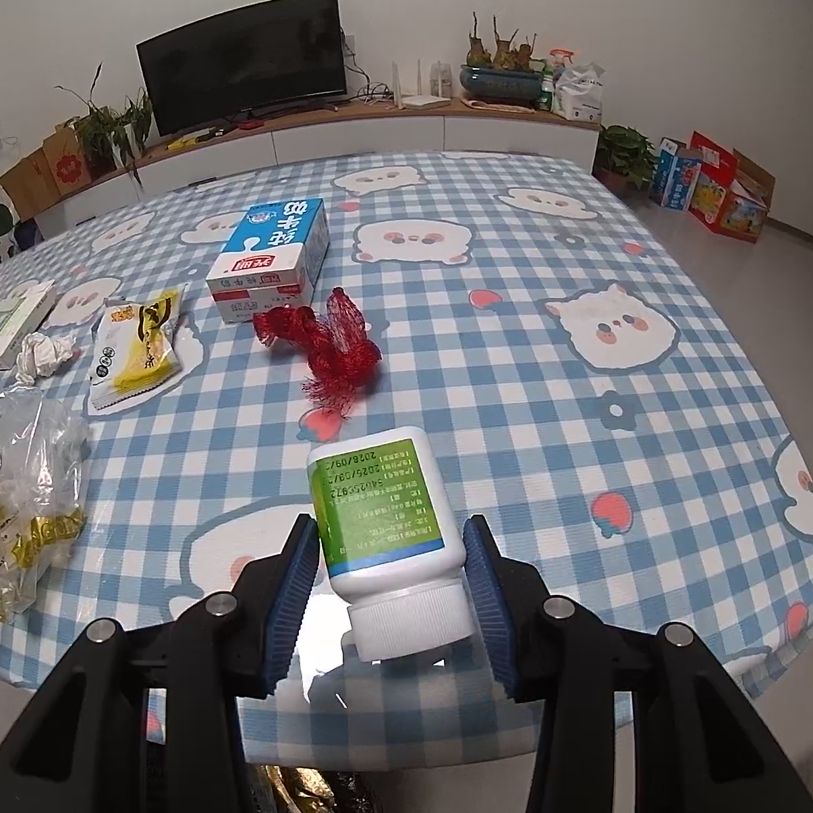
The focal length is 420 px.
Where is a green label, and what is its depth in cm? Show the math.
Location: (371, 498)
Edge pixels: (317, 520), (427, 492)
Size in the image = sqrt((427 - 317)^2 + (520 - 492)^2) = 114 px
True size: about 3.3 cm
Depth = focal length * true size / size in the image = 420 * 3.3 / 114 = 12.2 cm
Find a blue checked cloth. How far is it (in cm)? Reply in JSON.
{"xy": [588, 407], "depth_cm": 22.1}
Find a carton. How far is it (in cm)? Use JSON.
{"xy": [266, 266], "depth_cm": 24.5}
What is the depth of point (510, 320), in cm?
26.5
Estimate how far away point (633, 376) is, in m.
0.233
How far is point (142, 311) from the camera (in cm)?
27.3
